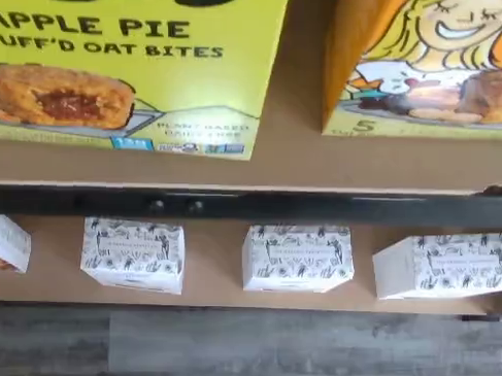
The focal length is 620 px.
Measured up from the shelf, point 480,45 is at 3 inches.
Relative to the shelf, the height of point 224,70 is 3 inches.
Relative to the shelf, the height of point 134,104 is 2 inches.
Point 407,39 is 3 inches above the shelf.
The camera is 11 inches above the shelf.
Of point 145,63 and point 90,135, point 145,63 is higher.
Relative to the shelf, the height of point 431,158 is 0 inches.
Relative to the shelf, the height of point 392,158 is 0 inches.
